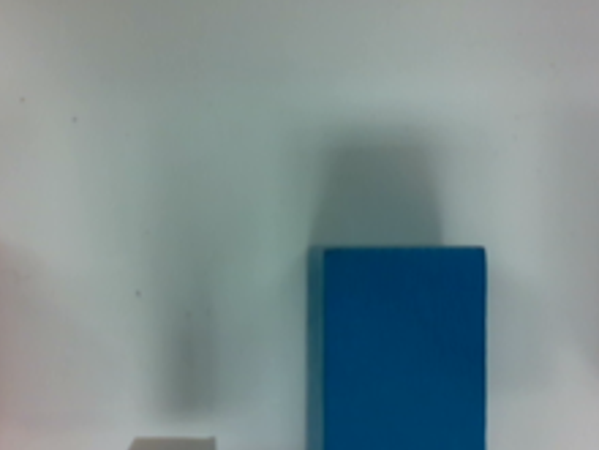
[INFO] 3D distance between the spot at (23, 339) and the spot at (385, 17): 9.3 cm
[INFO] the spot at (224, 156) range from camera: 16.0 cm
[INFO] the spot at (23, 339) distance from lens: 15.4 cm
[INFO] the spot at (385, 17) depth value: 16.5 cm
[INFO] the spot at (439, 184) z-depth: 16.5 cm
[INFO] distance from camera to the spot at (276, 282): 16.1 cm
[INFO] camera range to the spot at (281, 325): 16.1 cm
